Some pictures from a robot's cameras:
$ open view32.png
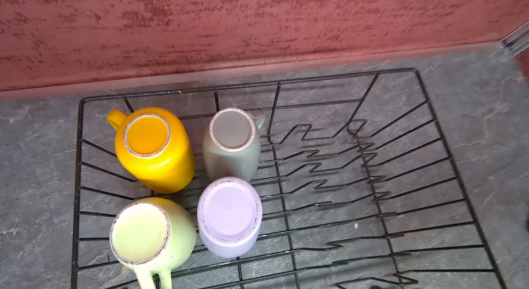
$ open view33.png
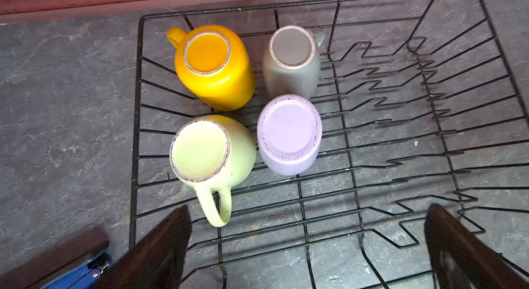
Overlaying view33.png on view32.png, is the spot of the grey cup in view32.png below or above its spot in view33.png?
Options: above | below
below
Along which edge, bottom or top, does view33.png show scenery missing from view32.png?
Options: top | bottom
bottom
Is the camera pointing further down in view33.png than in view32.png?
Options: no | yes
yes
